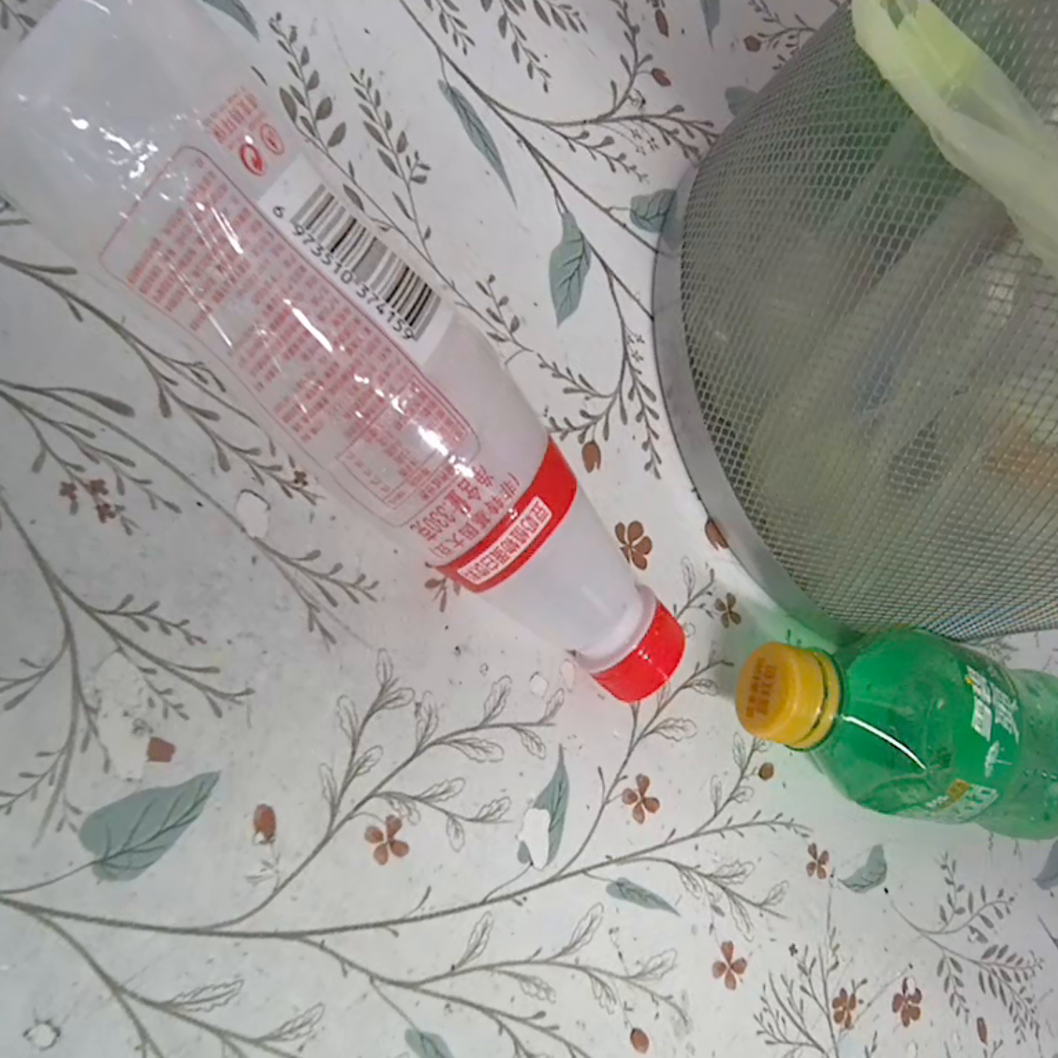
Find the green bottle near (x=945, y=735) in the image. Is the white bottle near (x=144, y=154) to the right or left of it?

left

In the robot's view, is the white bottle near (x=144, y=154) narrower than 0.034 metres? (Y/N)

N

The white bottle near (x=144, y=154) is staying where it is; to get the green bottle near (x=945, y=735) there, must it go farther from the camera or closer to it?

closer

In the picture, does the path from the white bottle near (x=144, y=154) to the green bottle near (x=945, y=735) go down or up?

down

